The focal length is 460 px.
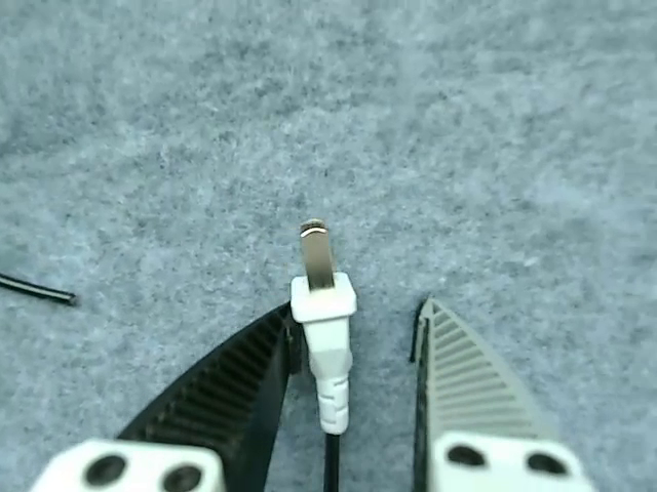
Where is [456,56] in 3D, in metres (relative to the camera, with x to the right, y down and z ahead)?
(0.027, -0.040, 0.097)

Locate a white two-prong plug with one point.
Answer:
(323, 334)

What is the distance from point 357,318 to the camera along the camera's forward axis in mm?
115

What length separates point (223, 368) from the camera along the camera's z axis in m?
0.098

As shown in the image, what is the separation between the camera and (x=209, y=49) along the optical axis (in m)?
0.102

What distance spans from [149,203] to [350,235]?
49 mm

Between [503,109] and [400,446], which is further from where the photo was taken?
[400,446]

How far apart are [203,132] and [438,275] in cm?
6.4

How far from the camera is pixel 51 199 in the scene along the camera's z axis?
11.4 cm

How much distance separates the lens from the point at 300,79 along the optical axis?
0.102 m

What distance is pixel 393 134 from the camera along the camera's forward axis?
0.103m

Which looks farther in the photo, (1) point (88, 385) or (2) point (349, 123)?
(1) point (88, 385)

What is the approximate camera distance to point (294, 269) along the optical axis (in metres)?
0.113

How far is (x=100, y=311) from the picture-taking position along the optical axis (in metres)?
0.120

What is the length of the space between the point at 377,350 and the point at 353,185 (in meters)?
0.042

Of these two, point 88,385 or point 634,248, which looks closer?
point 634,248

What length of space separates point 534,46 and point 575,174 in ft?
0.094

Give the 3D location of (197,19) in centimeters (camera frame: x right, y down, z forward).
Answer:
(-2.8, -4.9, 10.1)
